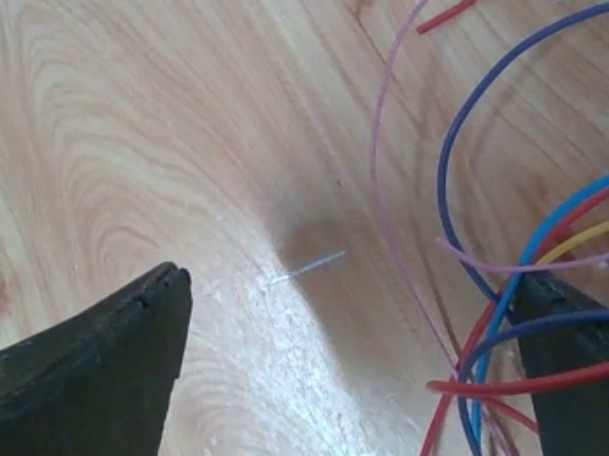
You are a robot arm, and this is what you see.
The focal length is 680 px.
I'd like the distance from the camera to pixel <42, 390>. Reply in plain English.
8.5 cm from the camera.
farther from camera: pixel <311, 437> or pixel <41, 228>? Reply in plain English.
Pixel <41, 228>, by depth.
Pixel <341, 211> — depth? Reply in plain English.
16.5 cm.
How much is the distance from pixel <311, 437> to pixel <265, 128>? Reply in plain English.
My estimate is 7.8 cm.
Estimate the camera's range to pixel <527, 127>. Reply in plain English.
14.5 cm.
